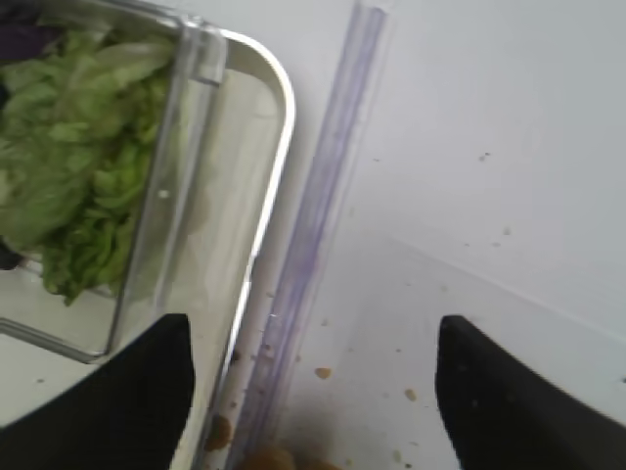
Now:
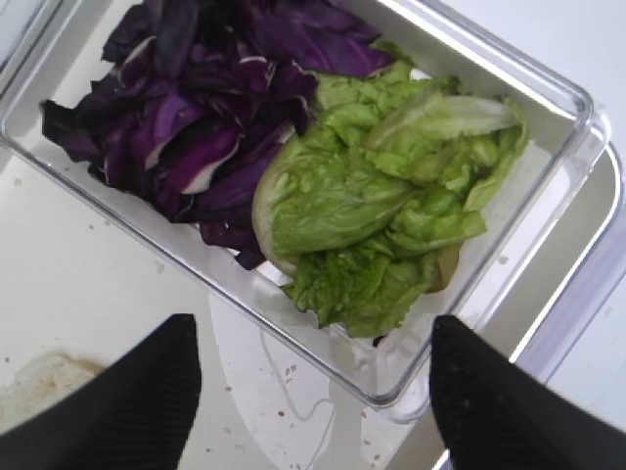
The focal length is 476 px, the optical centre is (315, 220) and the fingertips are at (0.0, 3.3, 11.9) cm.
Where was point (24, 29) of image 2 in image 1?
out of view
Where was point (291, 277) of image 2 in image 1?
[42, 264]
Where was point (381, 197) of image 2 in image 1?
[84, 165]
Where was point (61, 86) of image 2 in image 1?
out of view
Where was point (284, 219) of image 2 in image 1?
[0, 215]
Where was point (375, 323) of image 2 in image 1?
[120, 284]
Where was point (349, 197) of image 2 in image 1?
[56, 174]
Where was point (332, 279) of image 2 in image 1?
[68, 256]
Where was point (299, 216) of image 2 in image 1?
[16, 207]
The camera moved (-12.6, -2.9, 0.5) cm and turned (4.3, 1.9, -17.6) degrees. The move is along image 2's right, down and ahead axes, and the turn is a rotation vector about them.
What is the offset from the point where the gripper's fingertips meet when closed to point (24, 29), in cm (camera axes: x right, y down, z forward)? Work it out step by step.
Match in image 1: out of view, so can't triangulate
Estimated depth ≈ 21.8 cm
Right of the camera ≈ -13.2 cm
Down from the camera ≈ -8.6 cm
From the fingertips = (right, down, depth) − fingertips = (-13.2, -8.6, 21.8) − (0.0, 3.3, 11.9) = (-13.2, -11.9, 9.9) cm
Between the fingers? no
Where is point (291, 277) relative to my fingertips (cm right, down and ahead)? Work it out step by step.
Match in image 1: (42, 264)
Lens distortion: small
Without the rotation = (42, 264) rotated by (-4.3, -1.9, 17.6) degrees = (14, 212)
Disparity in x = 14 − 291 = -277 px
Pixels from centre = 14 − 315 = -301 px
Depth = (focal length × move right − pixels from centre × move ahead) / disparity = (476 × (-12.6) − (-301) × 0.5) / (-277) = (-5997.6 − (-150.5)) / (-277) = -5847.1 / (-277) = 21.1 cm
Right of the camera = (x − centre x) × depth / focal length = (291 − 315) × 21.1 / 476 = -1.1 cm
Down from the camera = (y − centre y) × depth / focal length = (277 − 220) × 21.1 / 476 = 2.5 cm
From the fingertips = (right, down, depth) − fingertips = (-1.1, 2.5, 21.1) − (0.0, 3.3, 11.9) = (-1.1, -0.8, 9.2) cm
Between the fingers? no
